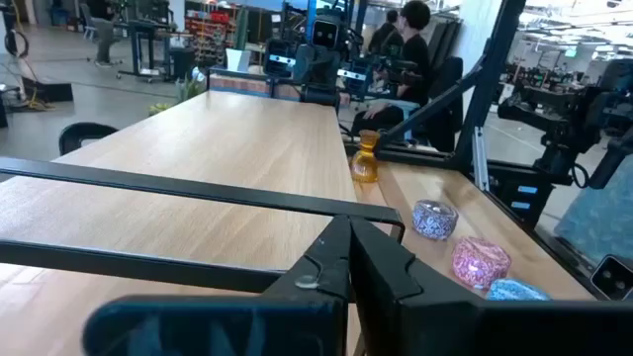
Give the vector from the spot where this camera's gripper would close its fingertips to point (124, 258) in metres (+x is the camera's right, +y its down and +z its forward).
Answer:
(-0.084, 0.011, 0.012)

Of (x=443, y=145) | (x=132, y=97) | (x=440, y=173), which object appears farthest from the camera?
(x=132, y=97)

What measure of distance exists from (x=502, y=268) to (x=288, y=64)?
42.6cm

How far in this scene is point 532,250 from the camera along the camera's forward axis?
1.442 ft

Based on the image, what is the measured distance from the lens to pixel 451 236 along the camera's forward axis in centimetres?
44.2

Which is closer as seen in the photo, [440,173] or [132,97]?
[440,173]

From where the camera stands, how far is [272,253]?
0.14 metres

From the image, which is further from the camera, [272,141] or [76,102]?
[76,102]

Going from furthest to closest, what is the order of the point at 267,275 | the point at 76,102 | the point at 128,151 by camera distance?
the point at 76,102 > the point at 128,151 > the point at 267,275

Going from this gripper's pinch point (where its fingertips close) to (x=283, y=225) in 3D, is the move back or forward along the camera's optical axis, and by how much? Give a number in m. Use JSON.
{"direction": "forward", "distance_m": 0.048}

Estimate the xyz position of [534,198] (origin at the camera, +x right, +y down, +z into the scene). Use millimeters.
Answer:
(533, 44, 784)

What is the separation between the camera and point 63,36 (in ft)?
12.62

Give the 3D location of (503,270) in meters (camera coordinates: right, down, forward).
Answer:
(0.210, 0.102, 0.360)

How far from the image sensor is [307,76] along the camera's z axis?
50.0 cm

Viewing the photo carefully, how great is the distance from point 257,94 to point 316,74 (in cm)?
9.6

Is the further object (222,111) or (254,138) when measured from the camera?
(222,111)

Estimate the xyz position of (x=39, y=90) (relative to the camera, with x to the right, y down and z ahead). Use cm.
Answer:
(-243.0, -78.2, 275.2)

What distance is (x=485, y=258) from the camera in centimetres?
37.4

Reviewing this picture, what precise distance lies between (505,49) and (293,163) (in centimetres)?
63.4

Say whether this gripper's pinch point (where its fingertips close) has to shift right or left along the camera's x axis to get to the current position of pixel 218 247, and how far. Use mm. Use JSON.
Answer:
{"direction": "left", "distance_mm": 53}

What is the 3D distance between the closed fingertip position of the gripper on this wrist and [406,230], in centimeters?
35.5

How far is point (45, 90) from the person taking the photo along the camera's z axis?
2793 millimetres

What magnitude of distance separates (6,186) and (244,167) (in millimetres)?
126

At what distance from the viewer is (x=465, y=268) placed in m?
0.38

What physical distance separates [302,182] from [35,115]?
3253 millimetres

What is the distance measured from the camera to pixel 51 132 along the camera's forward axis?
2269mm

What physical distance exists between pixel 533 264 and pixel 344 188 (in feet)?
1.12
